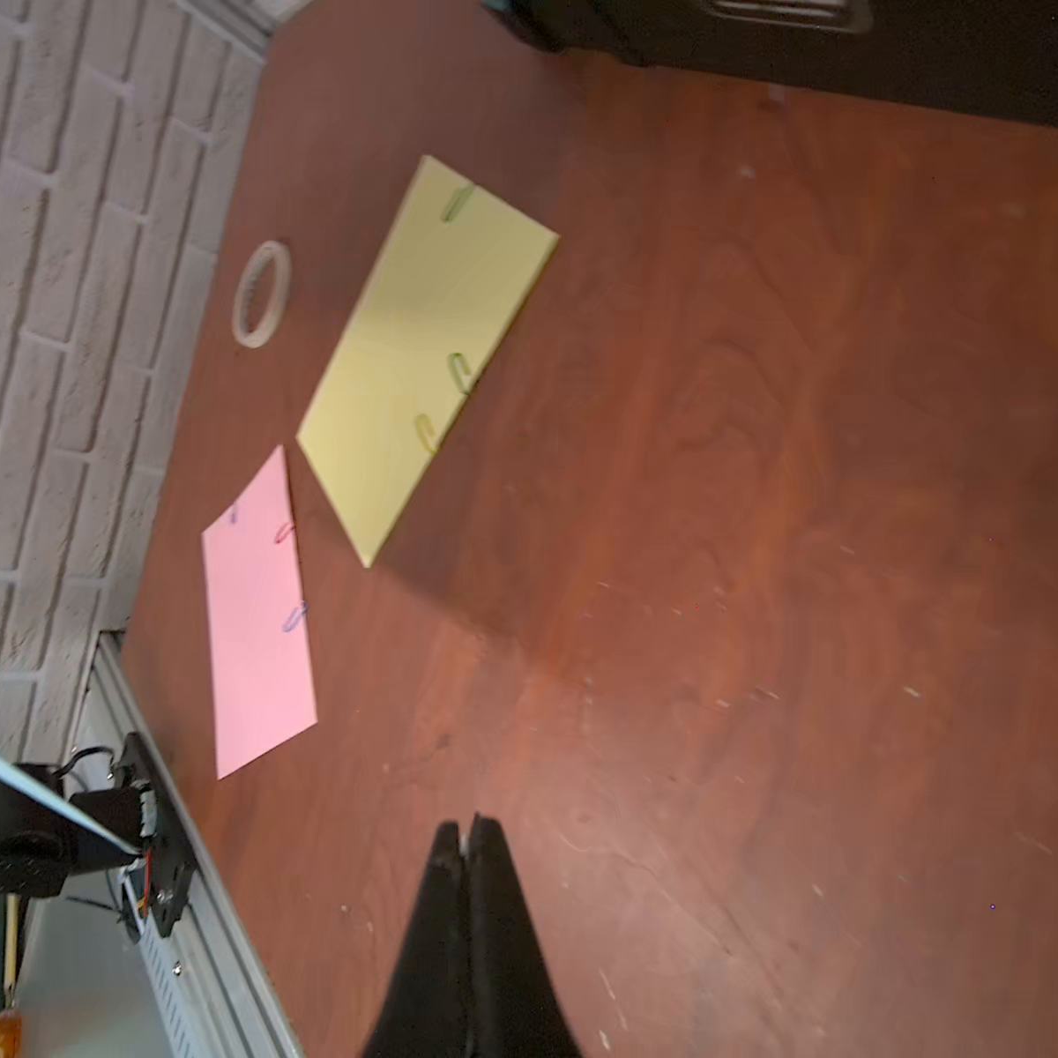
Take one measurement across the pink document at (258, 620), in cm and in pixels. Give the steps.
True size ≈ 21.0 cm
Edges: (250, 483), (267, 750)
Apparent size = √((267 − 250)² + (750 − 483)²) = 268 px
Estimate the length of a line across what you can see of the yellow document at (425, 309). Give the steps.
True size ≈ 21.2 cm
Edges: (323, 488), (492, 194)
Apparent size = √((492 − 323)² + (488 − 194)²) = 339 px
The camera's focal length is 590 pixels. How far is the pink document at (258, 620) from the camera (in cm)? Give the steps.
Distance = focal length × true size / apparent size = 590 × 21.0 / 268 = 46.2 cm
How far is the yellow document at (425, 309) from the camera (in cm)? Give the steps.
Distance = focal length × true size / apparent size = 590 × 21.2 / 339 = 36.9 cm
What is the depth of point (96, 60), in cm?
62.7
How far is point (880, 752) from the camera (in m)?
0.176
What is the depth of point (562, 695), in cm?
25.8
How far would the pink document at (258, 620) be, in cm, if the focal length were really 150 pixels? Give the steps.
Distance = focal length × true size / apparent size = 150 × 21.0 / 268 = 11.8 cm
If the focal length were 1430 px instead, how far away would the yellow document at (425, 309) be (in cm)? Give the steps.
Distance = focal length × true size / apparent size = 1430 × 21.2 / 339 = 89.4 cm
